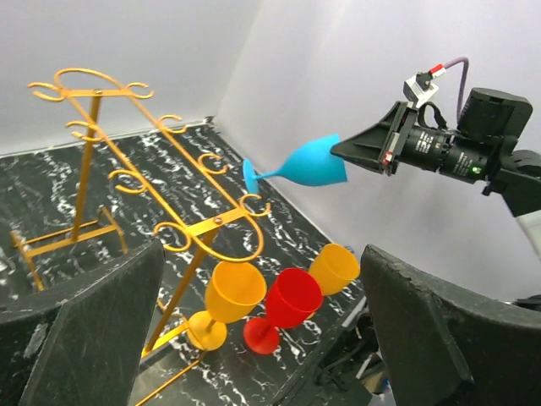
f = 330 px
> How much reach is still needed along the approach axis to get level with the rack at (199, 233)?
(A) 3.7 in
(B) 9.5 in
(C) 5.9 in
A
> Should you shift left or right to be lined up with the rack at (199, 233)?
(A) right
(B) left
B
